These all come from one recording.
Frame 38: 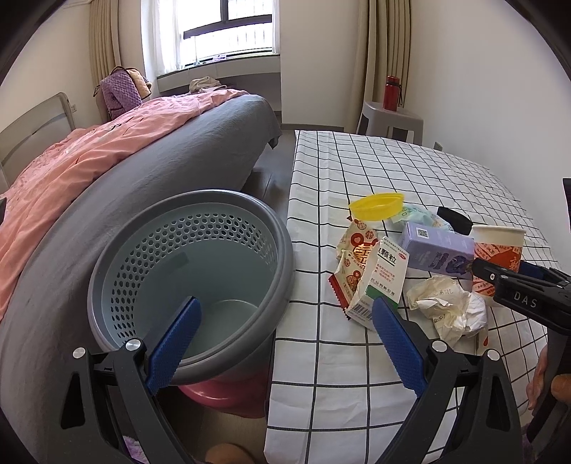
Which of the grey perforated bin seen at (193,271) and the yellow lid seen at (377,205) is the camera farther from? The grey perforated bin.
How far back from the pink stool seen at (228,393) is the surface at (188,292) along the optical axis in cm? 6 cm.
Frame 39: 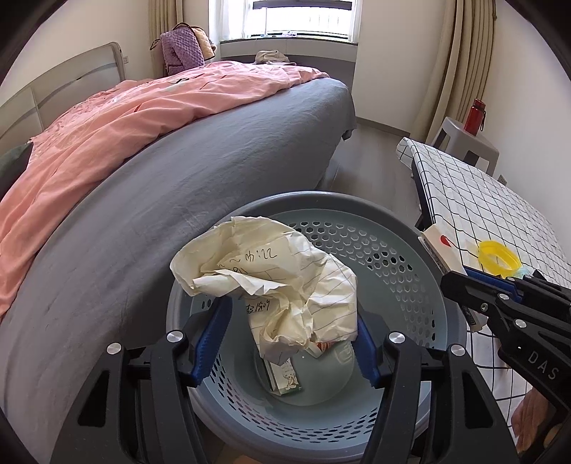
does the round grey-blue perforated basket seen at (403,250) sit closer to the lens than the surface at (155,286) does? Nope.
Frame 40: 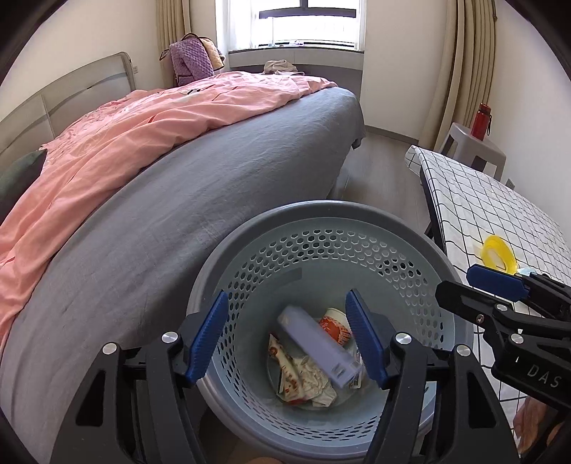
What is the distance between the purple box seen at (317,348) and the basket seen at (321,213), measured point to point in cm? 20 cm.
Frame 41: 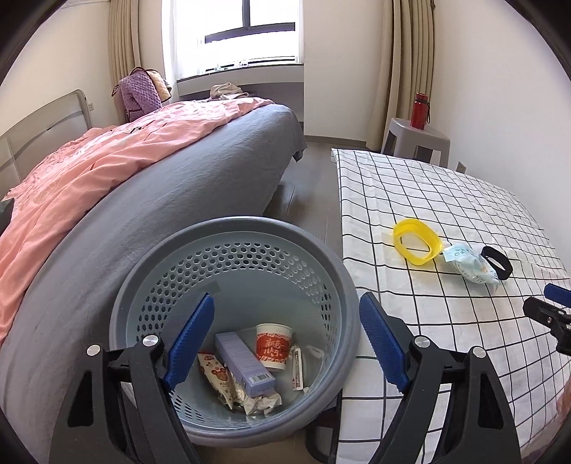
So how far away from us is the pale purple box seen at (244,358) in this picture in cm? 33 cm.
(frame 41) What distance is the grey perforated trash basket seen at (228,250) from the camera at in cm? 31 cm.
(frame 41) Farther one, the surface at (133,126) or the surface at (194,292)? The surface at (133,126).
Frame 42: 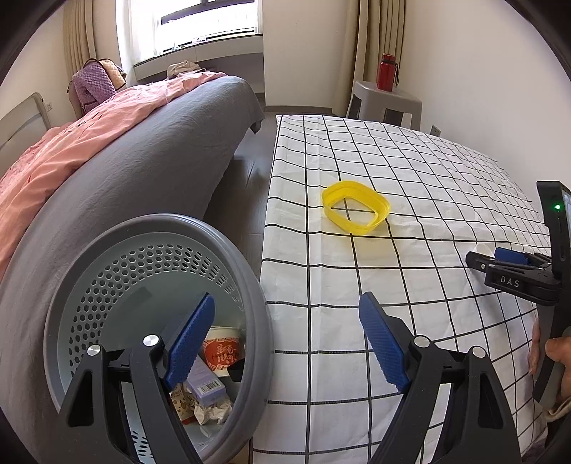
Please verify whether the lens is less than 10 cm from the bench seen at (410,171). Nope.
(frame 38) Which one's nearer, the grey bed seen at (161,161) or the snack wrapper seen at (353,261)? The snack wrapper.
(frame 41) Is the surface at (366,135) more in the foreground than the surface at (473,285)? Nope.
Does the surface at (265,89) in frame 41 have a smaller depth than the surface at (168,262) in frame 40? Nope.
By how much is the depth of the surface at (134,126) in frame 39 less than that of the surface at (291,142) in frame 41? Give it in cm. 74 cm.
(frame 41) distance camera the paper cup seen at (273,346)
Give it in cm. 35 cm.
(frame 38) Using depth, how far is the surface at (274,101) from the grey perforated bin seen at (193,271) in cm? 230 cm.
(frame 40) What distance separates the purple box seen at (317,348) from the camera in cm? 30 cm.
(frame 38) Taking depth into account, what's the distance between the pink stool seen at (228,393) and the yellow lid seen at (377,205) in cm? 40 cm.
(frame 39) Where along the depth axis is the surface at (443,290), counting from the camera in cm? 12 cm.
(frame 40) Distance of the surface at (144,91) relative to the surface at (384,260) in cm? 208 cm.
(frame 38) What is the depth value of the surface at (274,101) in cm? 203 cm.
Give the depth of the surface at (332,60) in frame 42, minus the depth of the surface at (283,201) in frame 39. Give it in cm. 102 cm.
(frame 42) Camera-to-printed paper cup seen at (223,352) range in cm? 31 cm.
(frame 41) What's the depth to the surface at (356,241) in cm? 27 cm.
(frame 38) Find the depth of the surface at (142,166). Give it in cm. 38 cm.
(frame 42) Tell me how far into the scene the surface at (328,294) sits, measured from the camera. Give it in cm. 18 cm.
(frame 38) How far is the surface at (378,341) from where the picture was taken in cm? 17 cm.
